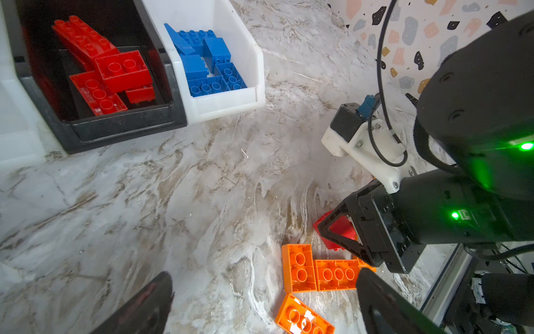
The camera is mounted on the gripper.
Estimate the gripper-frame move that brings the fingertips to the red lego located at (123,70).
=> 0.166 m to the left, 0.093 m up and 0.196 m forward
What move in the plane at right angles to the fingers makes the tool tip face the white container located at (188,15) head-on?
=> 0.114 m to the left and 0.166 m up
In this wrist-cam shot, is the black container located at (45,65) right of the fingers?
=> no
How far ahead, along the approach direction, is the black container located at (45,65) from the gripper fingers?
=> 0.157 m
